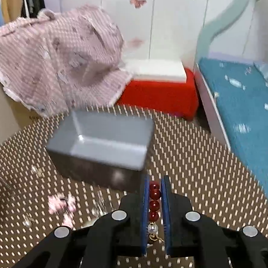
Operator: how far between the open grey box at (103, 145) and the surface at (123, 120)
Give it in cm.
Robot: 7.1 cm
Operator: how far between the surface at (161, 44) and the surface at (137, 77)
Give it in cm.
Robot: 38.6 cm
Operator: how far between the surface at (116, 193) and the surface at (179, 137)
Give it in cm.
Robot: 16.0 cm
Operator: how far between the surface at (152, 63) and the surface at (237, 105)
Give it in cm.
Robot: 75.3 cm
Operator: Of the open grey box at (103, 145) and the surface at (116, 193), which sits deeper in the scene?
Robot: the open grey box at (103, 145)
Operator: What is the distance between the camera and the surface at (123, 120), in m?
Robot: 0.290 m
